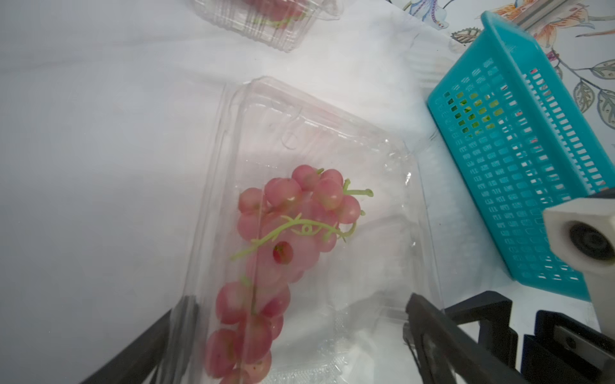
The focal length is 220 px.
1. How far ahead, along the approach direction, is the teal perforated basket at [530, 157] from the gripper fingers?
Still 16.3 centimetres.
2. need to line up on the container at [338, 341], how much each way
Just 2.4 centimetres right and 7.3 centimetres down.
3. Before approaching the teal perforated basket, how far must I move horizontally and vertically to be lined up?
Go 24.9 centimetres right and 0.8 centimetres up.
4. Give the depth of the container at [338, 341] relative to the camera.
15.3 centimetres.
